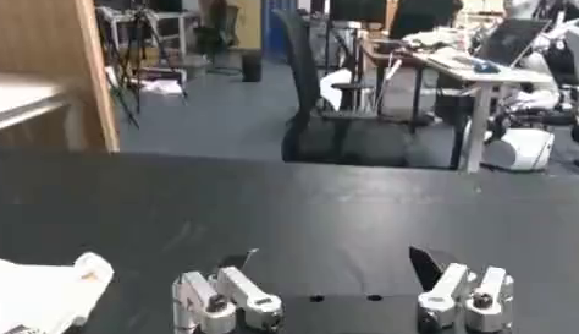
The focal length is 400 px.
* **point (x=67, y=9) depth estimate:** 4.5 ft
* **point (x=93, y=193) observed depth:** 1.7 ft
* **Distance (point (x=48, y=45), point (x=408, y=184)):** 4.6 ft
